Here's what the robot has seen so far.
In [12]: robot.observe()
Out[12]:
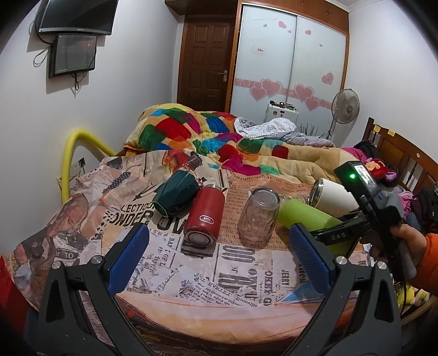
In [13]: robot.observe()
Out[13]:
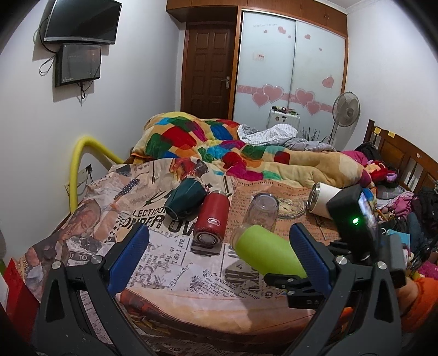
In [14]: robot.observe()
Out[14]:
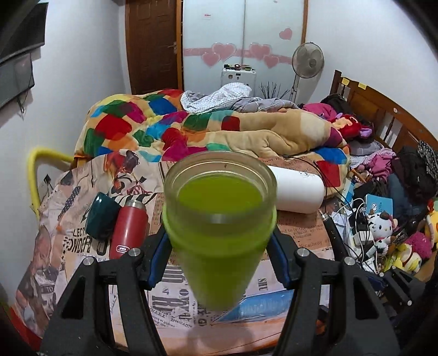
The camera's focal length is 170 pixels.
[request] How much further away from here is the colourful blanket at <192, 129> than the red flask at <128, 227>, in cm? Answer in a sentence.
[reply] From the viewpoint, the colourful blanket at <192, 129> is farther than the red flask at <128, 227> by approximately 47.3 centimetres.
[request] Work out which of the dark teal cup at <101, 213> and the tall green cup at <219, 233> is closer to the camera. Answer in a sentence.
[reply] The dark teal cup at <101, 213> and the tall green cup at <219, 233> differ in depth, and the closer of them is the tall green cup.
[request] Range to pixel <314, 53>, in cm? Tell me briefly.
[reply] The depth of pixel <314, 53> is 113.5 centimetres.
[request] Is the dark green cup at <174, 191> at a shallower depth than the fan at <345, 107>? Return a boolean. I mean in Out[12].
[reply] True
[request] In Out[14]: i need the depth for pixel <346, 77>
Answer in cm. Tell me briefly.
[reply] The camera's distance to pixel <346, 77> comes out to 98.7 centimetres.
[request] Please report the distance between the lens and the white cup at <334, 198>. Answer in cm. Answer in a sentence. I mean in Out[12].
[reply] The depth at the white cup at <334, 198> is 31.0 centimetres.
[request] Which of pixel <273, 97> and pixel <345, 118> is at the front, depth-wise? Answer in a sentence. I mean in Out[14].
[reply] Of pixel <273, 97> and pixel <345, 118>, the one in front from the camera's view is pixel <345, 118>.
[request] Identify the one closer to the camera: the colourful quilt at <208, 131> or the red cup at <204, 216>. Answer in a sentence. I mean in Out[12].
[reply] Of the colourful quilt at <208, 131> and the red cup at <204, 216>, nearest the camera position is the red cup.
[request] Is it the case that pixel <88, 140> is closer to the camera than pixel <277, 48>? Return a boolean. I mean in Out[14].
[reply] True
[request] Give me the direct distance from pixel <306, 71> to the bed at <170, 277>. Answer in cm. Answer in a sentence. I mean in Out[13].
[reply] The real-world distance between pixel <306, 71> and the bed at <170, 277> is approximately 237.9 centimetres.
